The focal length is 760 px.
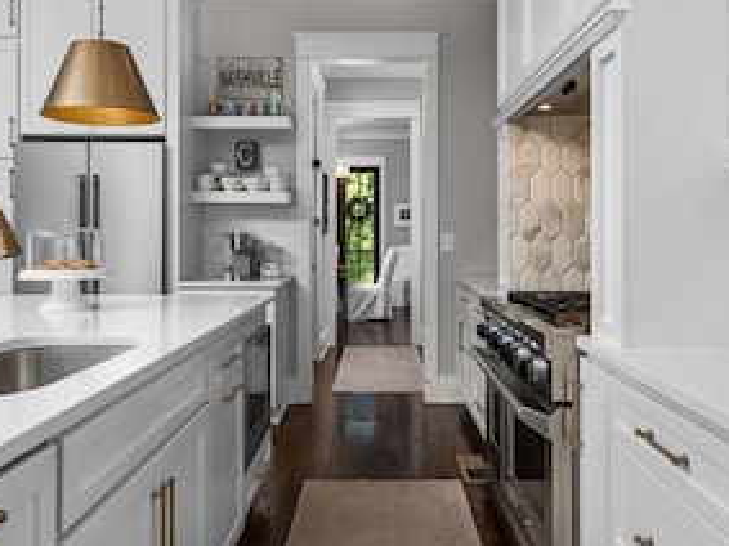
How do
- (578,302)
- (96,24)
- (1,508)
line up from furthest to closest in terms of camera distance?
(96,24), (578,302), (1,508)

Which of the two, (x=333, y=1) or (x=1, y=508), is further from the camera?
(x=333, y=1)

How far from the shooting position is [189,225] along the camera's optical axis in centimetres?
481

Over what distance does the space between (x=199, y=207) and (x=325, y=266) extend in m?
2.26

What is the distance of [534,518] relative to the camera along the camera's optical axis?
232 centimetres

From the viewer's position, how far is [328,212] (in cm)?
696

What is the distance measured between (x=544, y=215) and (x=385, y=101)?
482 cm

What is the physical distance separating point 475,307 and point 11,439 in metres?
3.03

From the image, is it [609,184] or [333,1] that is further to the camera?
[333,1]

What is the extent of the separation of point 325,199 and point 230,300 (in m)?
3.91

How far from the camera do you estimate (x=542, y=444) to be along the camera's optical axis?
2.19 m

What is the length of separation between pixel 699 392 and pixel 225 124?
3885 millimetres

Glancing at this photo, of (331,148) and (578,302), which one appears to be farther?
(331,148)

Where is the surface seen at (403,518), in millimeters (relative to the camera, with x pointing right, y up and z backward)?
(153, -954, -3037)

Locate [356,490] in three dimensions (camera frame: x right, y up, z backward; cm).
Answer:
(-3, -93, -336)

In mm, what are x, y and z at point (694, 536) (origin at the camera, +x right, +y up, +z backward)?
(585, -464, -1372)

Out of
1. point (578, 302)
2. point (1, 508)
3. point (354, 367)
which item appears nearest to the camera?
point (1, 508)

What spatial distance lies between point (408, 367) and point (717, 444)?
514cm

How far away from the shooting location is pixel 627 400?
67.8 inches

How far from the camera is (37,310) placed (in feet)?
8.72

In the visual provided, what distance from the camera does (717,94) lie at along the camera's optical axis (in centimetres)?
181

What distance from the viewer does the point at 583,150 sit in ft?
11.3

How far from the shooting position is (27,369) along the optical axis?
202 centimetres
